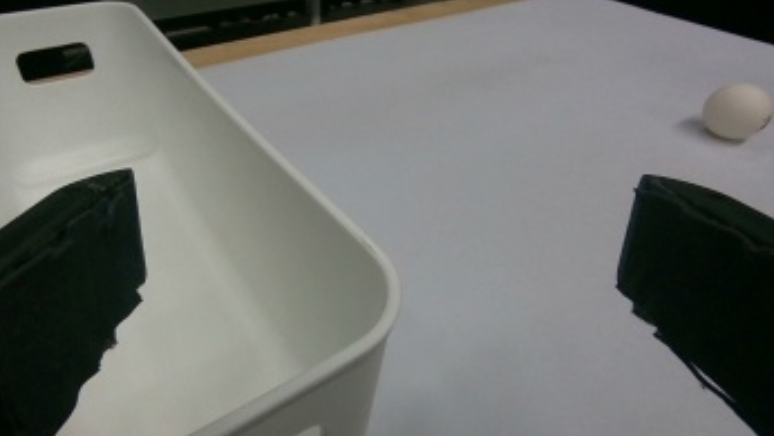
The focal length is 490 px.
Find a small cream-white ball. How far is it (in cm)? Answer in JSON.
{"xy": [739, 106], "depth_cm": 33.9}
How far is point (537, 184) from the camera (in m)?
0.309
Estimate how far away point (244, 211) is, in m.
0.199
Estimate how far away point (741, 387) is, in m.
0.067
